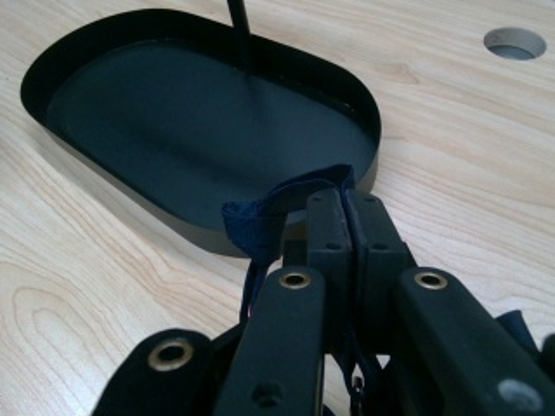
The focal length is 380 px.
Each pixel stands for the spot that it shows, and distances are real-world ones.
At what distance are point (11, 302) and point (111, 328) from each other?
0.220 feet

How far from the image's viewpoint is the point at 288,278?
0.246 ft

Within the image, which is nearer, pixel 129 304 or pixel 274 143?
pixel 129 304

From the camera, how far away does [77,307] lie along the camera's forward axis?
218 millimetres

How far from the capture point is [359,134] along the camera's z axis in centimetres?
25.8

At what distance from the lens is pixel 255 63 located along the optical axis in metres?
0.310

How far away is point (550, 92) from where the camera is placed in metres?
0.260

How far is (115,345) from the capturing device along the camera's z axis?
0.661 ft

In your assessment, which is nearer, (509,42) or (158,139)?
(158,139)

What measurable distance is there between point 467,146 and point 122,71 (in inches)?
11.60

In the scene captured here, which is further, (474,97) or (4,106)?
(4,106)

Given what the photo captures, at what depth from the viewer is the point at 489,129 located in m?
0.248

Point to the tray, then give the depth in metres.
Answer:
[169,122], 0.296 metres

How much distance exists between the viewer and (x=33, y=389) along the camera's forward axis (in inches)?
7.70

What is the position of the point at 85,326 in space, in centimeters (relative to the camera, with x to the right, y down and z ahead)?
(-10.2, 6.4, 21.1)

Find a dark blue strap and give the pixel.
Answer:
(257, 222)

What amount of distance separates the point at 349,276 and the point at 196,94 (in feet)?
0.875

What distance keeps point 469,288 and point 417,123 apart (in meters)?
0.126

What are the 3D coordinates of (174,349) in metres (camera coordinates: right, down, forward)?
(-0.016, 0.022, 0.061)
